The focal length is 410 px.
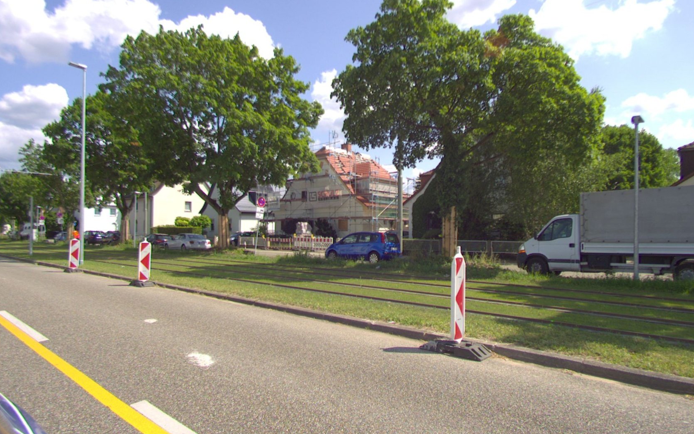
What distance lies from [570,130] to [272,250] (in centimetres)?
2696

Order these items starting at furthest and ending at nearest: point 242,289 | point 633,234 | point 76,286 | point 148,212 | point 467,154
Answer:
1. point 148,212
2. point 467,154
3. point 633,234
4. point 76,286
5. point 242,289

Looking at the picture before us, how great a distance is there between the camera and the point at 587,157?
13375mm

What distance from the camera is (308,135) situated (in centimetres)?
2860

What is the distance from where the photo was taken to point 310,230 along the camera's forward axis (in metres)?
37.4

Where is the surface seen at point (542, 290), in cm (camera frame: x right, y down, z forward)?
(516, 189, 1083)

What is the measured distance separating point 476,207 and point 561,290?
13.2 m

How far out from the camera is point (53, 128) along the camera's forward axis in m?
37.1

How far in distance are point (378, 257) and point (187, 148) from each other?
46.9 ft

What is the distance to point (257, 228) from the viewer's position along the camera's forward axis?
46.5 m

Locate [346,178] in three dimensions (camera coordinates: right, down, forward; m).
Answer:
(-0.06, -3.58, 40.04)

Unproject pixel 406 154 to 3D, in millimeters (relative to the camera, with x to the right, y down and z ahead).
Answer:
(2747, -2788, 19037)

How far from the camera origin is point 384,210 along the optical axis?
3869 cm

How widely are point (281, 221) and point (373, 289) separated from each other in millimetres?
33157

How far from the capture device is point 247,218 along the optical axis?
167ft

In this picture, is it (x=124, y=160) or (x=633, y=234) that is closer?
(x=633, y=234)

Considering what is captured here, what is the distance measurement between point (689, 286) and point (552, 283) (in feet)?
10.1

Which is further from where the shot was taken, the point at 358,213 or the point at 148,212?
the point at 148,212

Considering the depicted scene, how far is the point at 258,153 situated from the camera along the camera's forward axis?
25.7 metres

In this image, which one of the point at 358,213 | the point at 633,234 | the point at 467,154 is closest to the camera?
the point at 633,234

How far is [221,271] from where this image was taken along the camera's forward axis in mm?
16022

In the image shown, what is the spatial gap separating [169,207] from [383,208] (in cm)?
3827

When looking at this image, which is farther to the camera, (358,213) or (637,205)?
(358,213)
